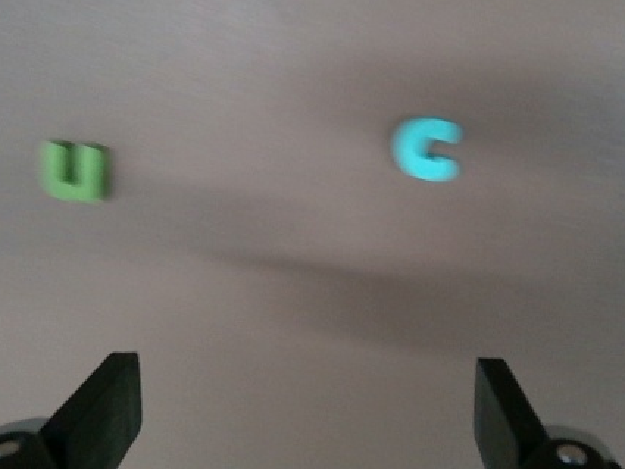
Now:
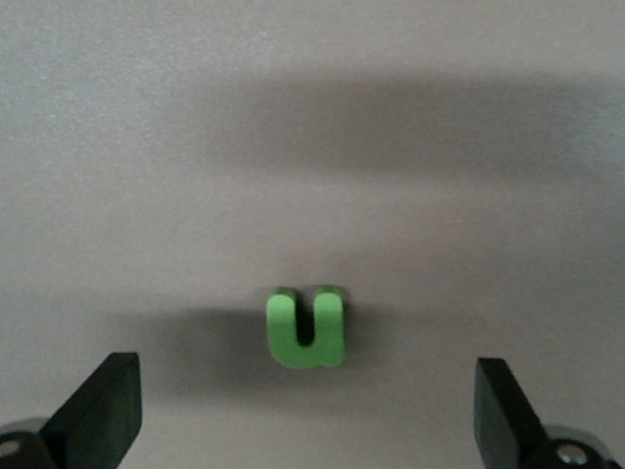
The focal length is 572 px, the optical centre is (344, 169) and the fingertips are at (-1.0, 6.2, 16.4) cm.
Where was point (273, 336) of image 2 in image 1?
[45, 173]
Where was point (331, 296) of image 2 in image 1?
[96, 151]
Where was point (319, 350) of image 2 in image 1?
[81, 189]
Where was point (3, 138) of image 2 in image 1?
out of view
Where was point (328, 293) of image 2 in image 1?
[94, 148]
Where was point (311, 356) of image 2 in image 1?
[75, 192]
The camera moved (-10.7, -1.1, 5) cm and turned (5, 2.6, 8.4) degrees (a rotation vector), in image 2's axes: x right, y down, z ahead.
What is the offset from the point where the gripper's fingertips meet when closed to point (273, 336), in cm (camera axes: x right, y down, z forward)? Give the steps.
Same point in image 1: (45, 173)
Lens distortion: small
With the camera's turn undone = (45, 173) rotated by (-5, -2.6, -8.4) degrees = (16, 271)
Disparity in x = 16 − 273 = -257 px
Pixels from centre = 16 − 344 = -328 px
Depth = (focal length × move right − pixels from centre × move ahead) ÷ disparity = (572 × (-10.7) − (-328) × 5) ÷ (-257) = (-6120.4 − (-1640)) ÷ (-257) = -4480.4 ÷ (-257) = 17.4 cm
Right of the camera = (x − centre x) × depth ÷ focal length = (273 − 344) × 17.4 ÷ 572 = -2.2 cm
Down from the camera = (y − centre y) × depth ÷ focal length = (336 − 169) × 17.4 ÷ 572 = 5.1 cm
Offset = (right, down, depth) − fingertips = (-2.2, 5.1, 17.4) − (-1.0, 6.2, 16.4) = (-1.2, -1.1, 1.0) cm
Is that point where the fingertips would close? maybe
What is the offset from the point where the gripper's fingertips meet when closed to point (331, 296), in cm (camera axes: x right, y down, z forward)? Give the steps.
Same point in image 1: (96, 151)
Lens distortion: small
With the camera's turn undone = (96, 151) rotated by (-5, -2.6, -8.4) degrees = (67, 240)
Disparity in x = 67 − 331 = -264 px
Pixels from centre = 67 − 344 = -277 px
Depth = (focal length × move right − pixels from centre × move ahead) ÷ disparity = (572 × (-10.7) − (-277) × 5) ÷ (-264) = (-6120.4 − (-1385)) ÷ (-264) = -4735.4 ÷ (-264) = 17.9 cm
Right of the camera = (x − centre x) × depth ÷ focal length = (331 − 344) × 17.9 ÷ 572 = -0.4 cm
Down from the camera = (y − centre y) × depth ÷ focal length = (296 − 169) × 17.9 ÷ 572 = 4.0 cm
Offset = (right, down, depth) − fingertips = (-0.4, 4.0, 17.9) − (-1.0, 6.2, 16.4) = (0.6, -2.2, 1.5) cm
Is that point where the fingertips would close? no
